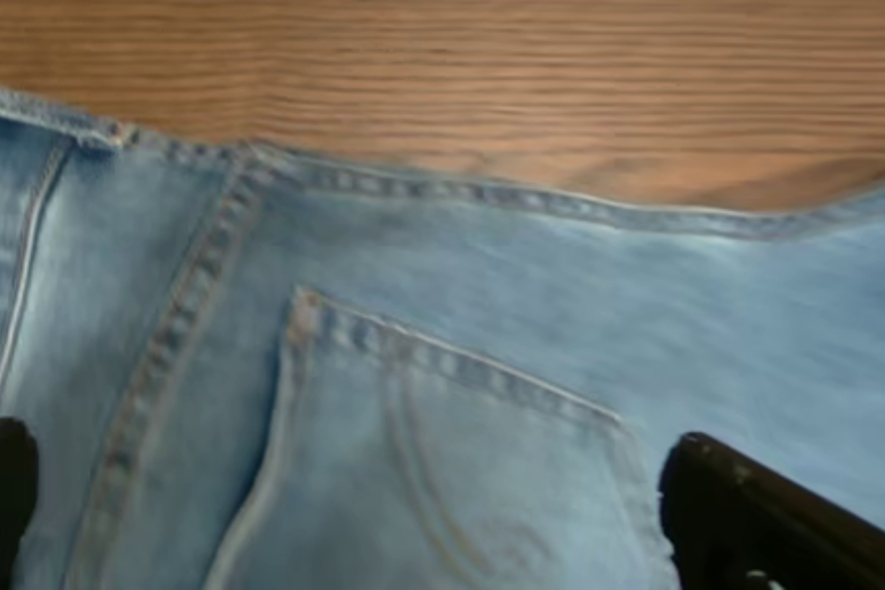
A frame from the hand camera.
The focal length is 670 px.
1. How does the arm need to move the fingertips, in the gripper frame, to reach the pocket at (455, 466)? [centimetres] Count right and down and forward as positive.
3.5, 9.9, 9.4
